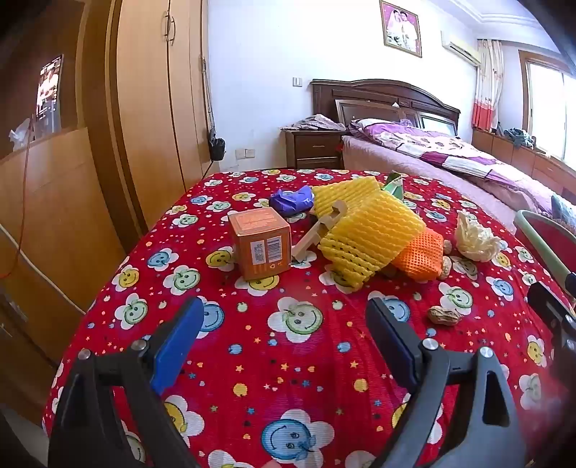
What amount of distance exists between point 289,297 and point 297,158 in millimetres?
1654

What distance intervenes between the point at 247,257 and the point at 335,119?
199.5cm

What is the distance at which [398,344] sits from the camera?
2.68 inches

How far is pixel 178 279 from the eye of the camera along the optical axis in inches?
7.45

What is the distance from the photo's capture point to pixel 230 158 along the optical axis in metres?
1.886

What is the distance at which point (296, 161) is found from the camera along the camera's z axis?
1685 millimetres

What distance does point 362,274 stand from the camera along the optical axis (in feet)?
0.533

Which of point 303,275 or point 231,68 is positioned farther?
point 231,68

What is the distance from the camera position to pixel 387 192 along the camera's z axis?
0.577 ft

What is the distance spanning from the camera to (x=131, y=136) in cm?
38.1

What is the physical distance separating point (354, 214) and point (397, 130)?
5.881 feet

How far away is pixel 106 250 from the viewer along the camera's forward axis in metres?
0.367

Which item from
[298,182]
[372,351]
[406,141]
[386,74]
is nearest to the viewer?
[372,351]

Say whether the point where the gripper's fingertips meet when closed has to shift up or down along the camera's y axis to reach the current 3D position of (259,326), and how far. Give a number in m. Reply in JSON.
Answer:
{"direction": "down", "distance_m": 0.028}

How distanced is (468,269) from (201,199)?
39.5 centimetres

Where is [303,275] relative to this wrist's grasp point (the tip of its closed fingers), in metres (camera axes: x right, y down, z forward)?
(0.016, -0.003, 0.058)

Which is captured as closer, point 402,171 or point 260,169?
point 402,171

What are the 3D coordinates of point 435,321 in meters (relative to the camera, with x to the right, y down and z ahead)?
(0.114, 0.063, 0.131)

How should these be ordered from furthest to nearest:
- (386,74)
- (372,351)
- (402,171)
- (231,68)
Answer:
1. (386,74)
2. (231,68)
3. (402,171)
4. (372,351)

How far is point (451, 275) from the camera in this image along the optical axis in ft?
0.555

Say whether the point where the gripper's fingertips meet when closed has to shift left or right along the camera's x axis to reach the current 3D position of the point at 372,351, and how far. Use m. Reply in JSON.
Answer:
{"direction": "right", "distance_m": 0.057}

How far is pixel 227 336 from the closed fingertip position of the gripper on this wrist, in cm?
5.4

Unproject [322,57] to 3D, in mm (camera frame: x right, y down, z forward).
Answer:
(336, -1657, 1512)

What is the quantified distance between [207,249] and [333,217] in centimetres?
13.8

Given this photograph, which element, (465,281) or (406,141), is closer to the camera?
(465,281)

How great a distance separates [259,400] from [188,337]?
58 mm

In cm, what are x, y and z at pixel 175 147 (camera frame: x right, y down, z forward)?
(-40.9, -34.1, 70.5)
